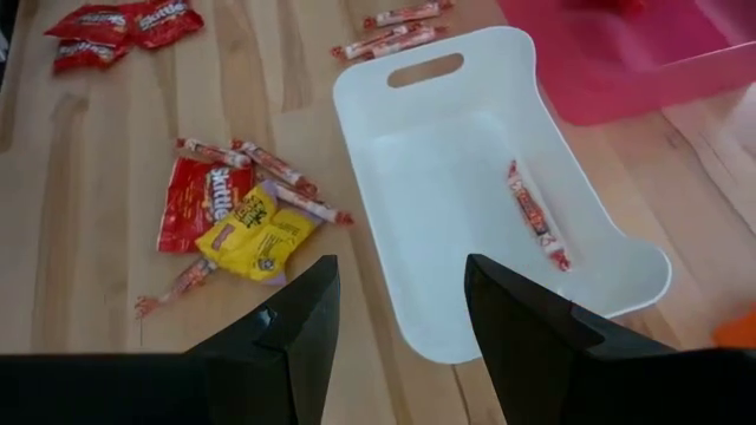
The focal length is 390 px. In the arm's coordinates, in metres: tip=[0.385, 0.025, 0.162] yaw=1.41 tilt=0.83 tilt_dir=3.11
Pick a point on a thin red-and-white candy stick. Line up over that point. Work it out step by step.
Thin red-and-white candy stick: pixel (216, 154)
Spot straight below the gripper: (427, 347)
Offset right in the image: about -0.167 m
Offset up in the image: about 0.154 m
Image right, in the arm's axes = (cos(yaw), sin(yaw)) = (cos(1.41), sin(1.41)) = (0.160, 0.987)
Image up, in the arm's axes = (-sin(yaw), cos(yaw)) = (-0.987, 0.160)
Move = offset right * image right + offset up * image up = -0.167 * (0.160, 0.987) + 0.154 * (-0.987, 0.160) = (-0.179, -0.140) m
New position = tip + move = (0.385, 0.025) + (-0.179, -0.140) = (0.206, -0.115) m
Distance to move = sqrt((-0.179)^2 + (-0.140)^2) = 0.227 m
Lined up before moving (within 0.02 m)? 0.227 >= 0.02, so no
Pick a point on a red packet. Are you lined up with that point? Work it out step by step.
Red packet: pixel (167, 19)
Spot straight below the gripper: (427, 347)
Offset right in the image: about -0.255 m
Offset up in the image: about 0.330 m
Image right, in the arm's axes = (cos(yaw), sin(yaw)) = (cos(1.41), sin(1.41)) = (0.160, 0.987)
Image up, in the arm's axes = (-sin(yaw), cos(yaw)) = (-0.987, 0.160)
Move = offset right * image right + offset up * image up = -0.255 * (0.160, 0.987) + 0.330 * (-0.987, 0.160) = (-0.367, -0.199) m
New position = tip + move = (0.385, 0.025) + (-0.367, -0.199) = (0.018, -0.174) m
Distance to move = sqrt((-0.367)^2 + (-0.199)^2) = 0.417 m
Lined up (within 0.02 m)? 0.417 >= 0.02, so no
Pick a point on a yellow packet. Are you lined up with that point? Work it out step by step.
Yellow packet: pixel (232, 231)
Spot straight below the gripper: (427, 347)
Offset right in the image: about -0.134 m
Offset up in the image: about 0.078 m
Image right, in the arm's axes = (cos(yaw), sin(yaw)) = (cos(1.41), sin(1.41)) = (0.160, 0.987)
Image up, in the arm's axes = (-sin(yaw), cos(yaw)) = (-0.987, 0.160)
Move = offset right * image right + offset up * image up = -0.134 * (0.160, 0.987) + 0.078 * (-0.987, 0.160) = (-0.098, -0.120) m
New position = tip + move = (0.385, 0.025) + (-0.098, -0.120) = (0.287, -0.095) m
Distance to move = sqrt((-0.098)^2 + (-0.120)^2) = 0.155 m
Lined up (within 0.02 m)? 0.155 >= 0.02, so no
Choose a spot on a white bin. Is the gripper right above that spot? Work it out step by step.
White bin: pixel (437, 131)
Spot straight below the gripper: (427, 347)
Offset right in the image: about 0.018 m
Offset up in the image: about 0.170 m
Image right, in the arm's axes = (cos(yaw), sin(yaw)) = (cos(1.41), sin(1.41)) = (0.160, 0.987)
Image up, in the arm's axes = (-sin(yaw), cos(yaw)) = (-0.987, 0.160)
Move = offset right * image right + offset up * image up = 0.018 * (0.160, 0.987) + 0.170 * (-0.987, 0.160) = (-0.165, 0.045) m
New position = tip + move = (0.385, 0.025) + (-0.165, 0.045) = (0.220, 0.070) m
Distance to move = sqrt((-0.165)^2 + 0.045^2) = 0.171 m
Lined up (within 0.02 m)? 0.171 >= 0.02, so no
